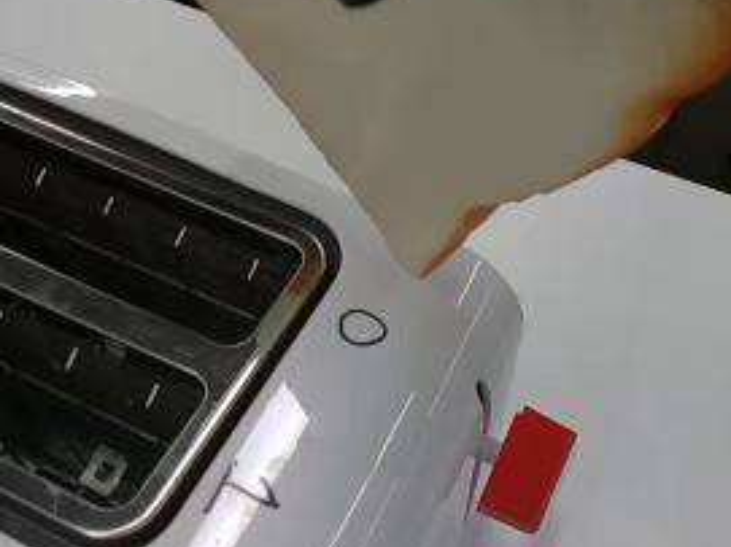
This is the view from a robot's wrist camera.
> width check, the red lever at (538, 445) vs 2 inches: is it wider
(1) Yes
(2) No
2
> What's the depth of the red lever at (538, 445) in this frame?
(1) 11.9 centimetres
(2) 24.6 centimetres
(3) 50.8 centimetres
2
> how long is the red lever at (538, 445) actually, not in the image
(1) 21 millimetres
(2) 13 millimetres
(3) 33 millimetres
3
